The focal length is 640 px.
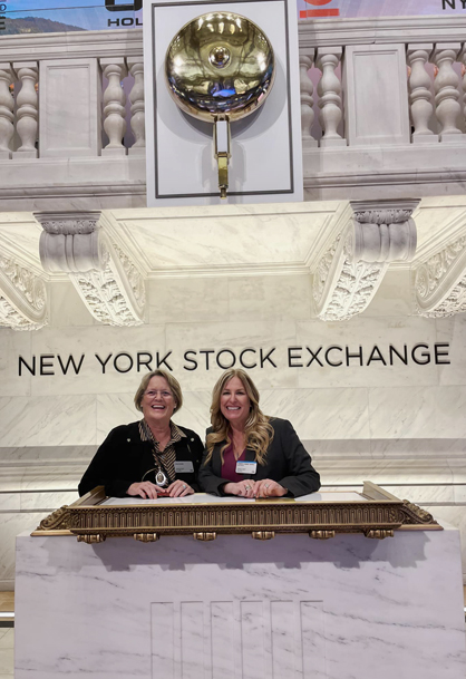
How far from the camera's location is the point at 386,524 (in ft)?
8.91

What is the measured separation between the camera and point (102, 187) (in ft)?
14.5

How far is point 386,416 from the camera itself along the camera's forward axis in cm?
613

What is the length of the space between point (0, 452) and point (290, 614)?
4.14m

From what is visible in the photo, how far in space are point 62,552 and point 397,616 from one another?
1500 mm

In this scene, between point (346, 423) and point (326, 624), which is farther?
point (346, 423)

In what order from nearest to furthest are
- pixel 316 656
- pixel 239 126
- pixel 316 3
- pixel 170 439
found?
pixel 316 656 → pixel 170 439 → pixel 239 126 → pixel 316 3

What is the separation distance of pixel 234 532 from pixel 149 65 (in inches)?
121

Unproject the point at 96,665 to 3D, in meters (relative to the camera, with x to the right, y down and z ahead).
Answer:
(-0.60, 1.42, 2.79)

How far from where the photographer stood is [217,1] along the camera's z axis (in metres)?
4.20

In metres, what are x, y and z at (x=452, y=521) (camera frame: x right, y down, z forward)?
(2.03, 1.68, 5.91)

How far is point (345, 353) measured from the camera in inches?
246

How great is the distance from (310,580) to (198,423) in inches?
135

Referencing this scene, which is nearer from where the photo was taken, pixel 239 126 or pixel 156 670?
pixel 156 670

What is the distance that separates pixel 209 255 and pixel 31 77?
6.71 ft

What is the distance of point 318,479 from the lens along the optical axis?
11.0 feet

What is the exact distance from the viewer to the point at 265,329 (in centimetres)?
630

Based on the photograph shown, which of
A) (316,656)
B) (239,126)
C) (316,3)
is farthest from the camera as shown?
(316,3)

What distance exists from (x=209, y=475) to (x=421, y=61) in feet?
10.6

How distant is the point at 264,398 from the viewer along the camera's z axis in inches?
245

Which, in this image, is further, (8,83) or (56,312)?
(56,312)

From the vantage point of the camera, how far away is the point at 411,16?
176 inches

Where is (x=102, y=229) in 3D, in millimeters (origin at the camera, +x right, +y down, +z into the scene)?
(-918, -773, 4480)
